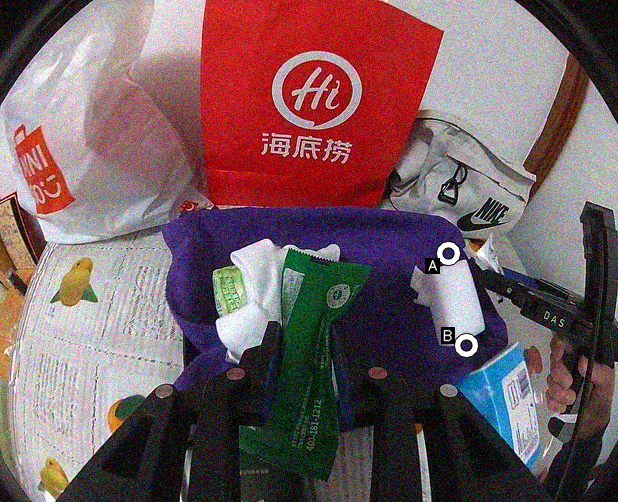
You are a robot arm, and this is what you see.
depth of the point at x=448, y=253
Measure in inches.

11 in.

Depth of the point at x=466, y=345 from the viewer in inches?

8 in.

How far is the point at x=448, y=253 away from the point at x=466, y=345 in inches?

5 in.

